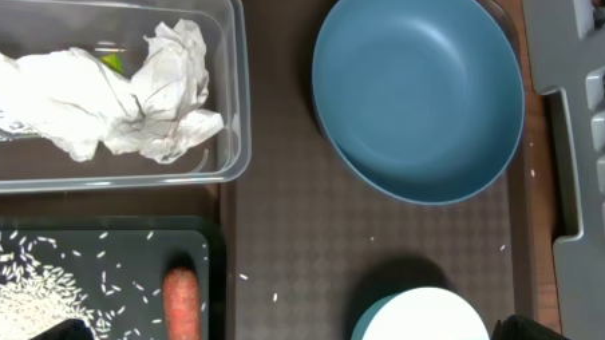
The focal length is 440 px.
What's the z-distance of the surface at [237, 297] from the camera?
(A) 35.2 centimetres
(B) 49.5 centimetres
A

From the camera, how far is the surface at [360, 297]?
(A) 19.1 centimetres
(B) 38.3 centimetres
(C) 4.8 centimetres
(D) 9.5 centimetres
B

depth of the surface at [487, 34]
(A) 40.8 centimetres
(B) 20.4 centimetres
A

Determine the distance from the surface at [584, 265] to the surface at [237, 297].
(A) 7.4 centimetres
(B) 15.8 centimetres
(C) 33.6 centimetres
C

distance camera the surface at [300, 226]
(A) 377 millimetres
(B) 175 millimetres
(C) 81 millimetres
A

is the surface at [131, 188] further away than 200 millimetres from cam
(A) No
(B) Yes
B

